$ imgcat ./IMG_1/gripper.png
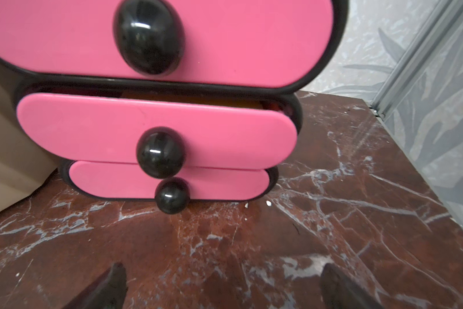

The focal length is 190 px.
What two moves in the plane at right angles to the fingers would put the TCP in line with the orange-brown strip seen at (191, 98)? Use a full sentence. For the TCP to aim directly at the orange-brown strip seen at (191, 98), the required in-plane correction is 0.8 in left and 2.6 in up.
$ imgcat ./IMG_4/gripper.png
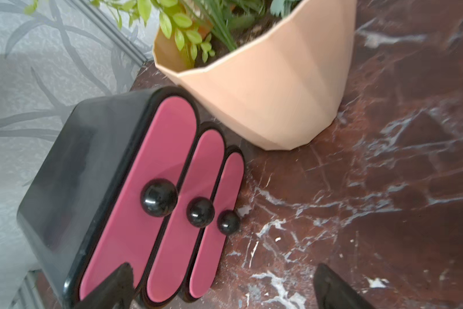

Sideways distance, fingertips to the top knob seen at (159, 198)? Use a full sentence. The TCP must translate sideways to align with the top knob seen at (159, 198), by 2.0 in left.
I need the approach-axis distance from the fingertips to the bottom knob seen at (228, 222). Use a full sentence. The forward distance from the fingertips along the tool axis to the bottom knob seen at (228, 222) is 4.8 in.
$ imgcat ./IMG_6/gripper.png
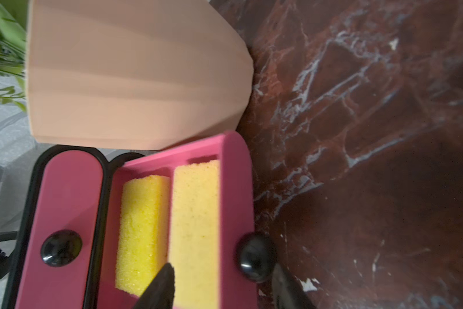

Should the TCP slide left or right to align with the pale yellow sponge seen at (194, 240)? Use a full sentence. To line up with the pale yellow sponge seen at (194, 240), the gripper must shift left.
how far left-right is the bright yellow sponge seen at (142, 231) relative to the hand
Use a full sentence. The left/right gap between the gripper fingers and the bright yellow sponge seen at (142, 231) measures 3.1 in left.
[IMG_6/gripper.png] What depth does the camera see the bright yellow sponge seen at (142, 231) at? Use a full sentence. The range from the camera to the bright yellow sponge seen at (142, 231) is 7.5 in.
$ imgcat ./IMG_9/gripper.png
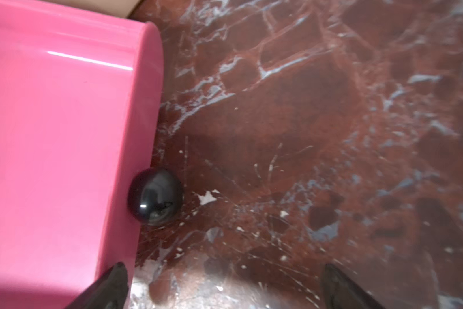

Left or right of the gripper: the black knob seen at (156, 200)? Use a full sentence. With respect to the fingers, the black knob seen at (156, 200) is located on the left.
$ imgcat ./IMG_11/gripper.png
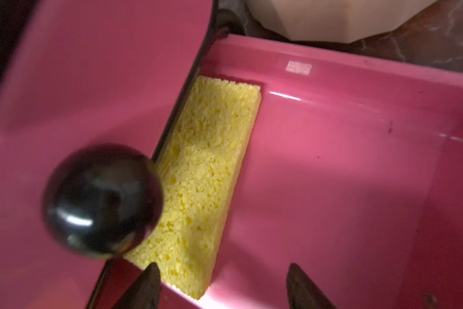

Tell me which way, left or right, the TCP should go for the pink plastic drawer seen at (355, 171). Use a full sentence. The pink plastic drawer seen at (355, 171) lies to the gripper's right.
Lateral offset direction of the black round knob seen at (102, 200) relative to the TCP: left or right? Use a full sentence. To center on the black round knob seen at (102, 200), the arm must translate left.
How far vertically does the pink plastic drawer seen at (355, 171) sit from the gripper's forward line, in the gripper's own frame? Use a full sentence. Aligning the fingers with the pink plastic drawer seen at (355, 171), as seen in the wrist camera, takes a vertical move of 1.3 in up.
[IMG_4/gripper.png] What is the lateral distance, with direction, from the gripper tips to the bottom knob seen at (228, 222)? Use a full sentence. The side offset from the fingertips to the bottom knob seen at (228, 222) works out to 0.3 in right.
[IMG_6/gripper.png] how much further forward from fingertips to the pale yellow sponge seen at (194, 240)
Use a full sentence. The approach depth from the fingertips to the pale yellow sponge seen at (194, 240) is about 1.7 in.
